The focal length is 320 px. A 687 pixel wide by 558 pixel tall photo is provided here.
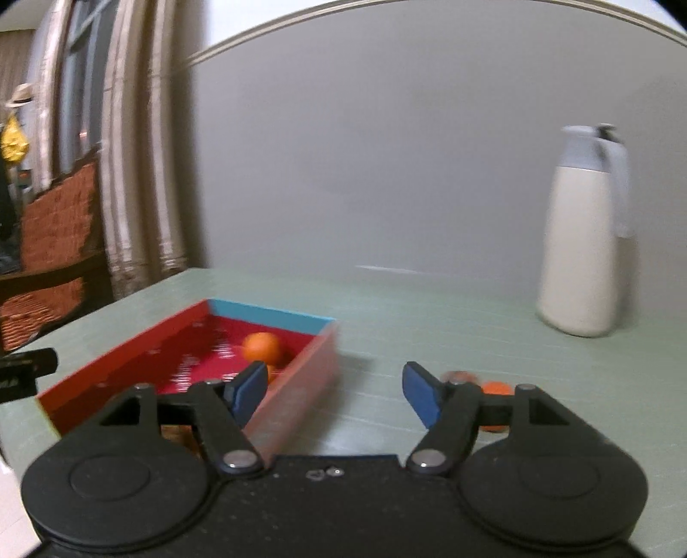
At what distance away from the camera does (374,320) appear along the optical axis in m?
0.417

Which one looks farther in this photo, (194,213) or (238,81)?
(194,213)

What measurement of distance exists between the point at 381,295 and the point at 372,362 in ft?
0.617

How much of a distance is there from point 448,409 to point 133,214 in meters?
0.787

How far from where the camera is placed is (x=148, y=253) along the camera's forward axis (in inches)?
27.29

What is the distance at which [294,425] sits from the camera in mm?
235

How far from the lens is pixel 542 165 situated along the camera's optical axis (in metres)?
0.384

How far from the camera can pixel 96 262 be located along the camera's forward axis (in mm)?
680

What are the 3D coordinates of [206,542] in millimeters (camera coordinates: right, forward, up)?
(-19, 34, -37)

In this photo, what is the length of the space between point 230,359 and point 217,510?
1.015ft

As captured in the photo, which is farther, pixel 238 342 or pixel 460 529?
pixel 238 342

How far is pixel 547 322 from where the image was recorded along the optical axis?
358mm

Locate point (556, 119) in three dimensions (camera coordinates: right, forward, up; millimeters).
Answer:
(338, 347, 262)

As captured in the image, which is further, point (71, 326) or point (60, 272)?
point (60, 272)

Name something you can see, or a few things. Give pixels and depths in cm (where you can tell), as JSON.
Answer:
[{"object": "pale green table", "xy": [430, 318], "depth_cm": 41.3}, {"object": "red cardboard tray", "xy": [129, 350], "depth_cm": 25.7}, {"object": "small orange fruit", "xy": [496, 389]}]

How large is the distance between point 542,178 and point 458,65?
0.223m

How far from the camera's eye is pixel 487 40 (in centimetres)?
34.7

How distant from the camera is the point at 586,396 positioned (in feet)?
0.738
